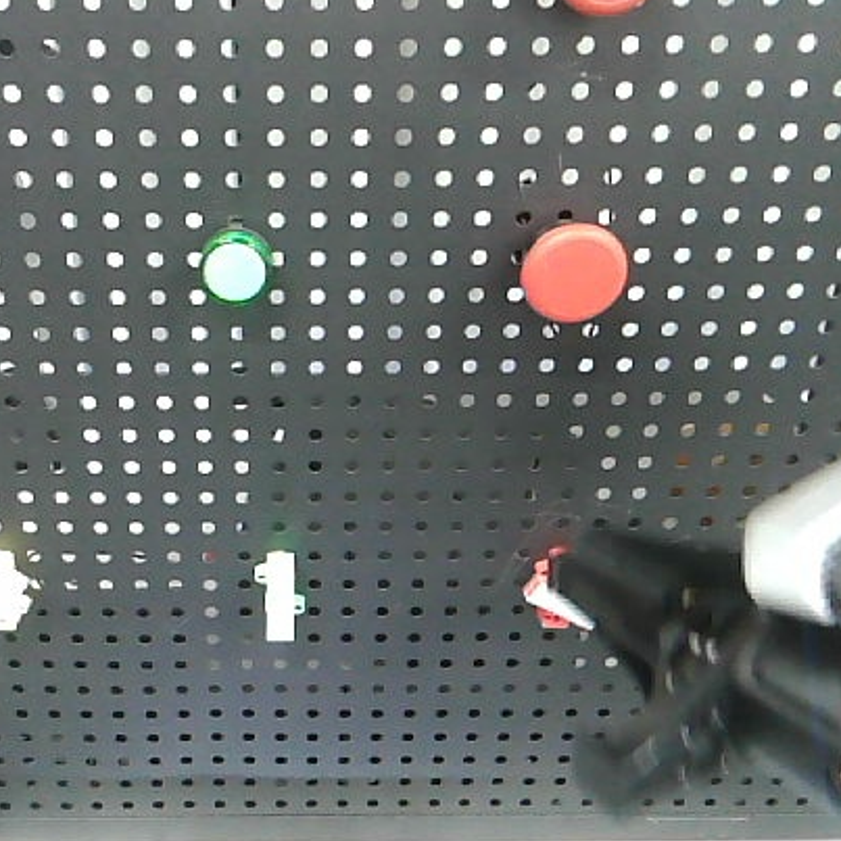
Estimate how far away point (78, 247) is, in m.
0.395
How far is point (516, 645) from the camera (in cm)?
48.7
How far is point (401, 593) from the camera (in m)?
0.472
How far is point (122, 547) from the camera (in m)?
0.461
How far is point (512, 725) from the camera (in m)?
0.511
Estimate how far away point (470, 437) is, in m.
0.434
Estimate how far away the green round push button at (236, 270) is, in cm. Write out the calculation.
Endpoints: (199, 270), (274, 270)
True size ≈ 3.0 cm
Size in the image = 274 - 199 = 75 px
Focal length ≈ 1030 px
Distance = focal length · true size / size in the image = 1030 · 3.0 / 75 = 41.2 cm
